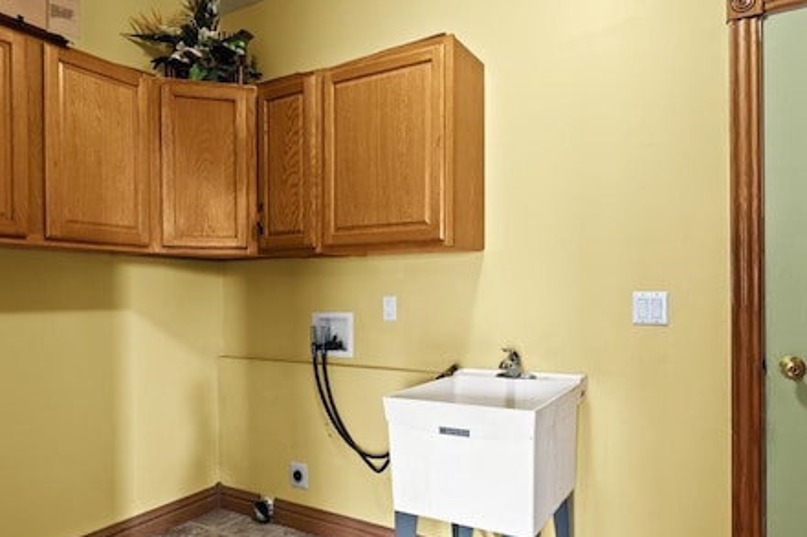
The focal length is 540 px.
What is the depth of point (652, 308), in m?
1.871
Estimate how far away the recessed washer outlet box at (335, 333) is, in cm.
256.2
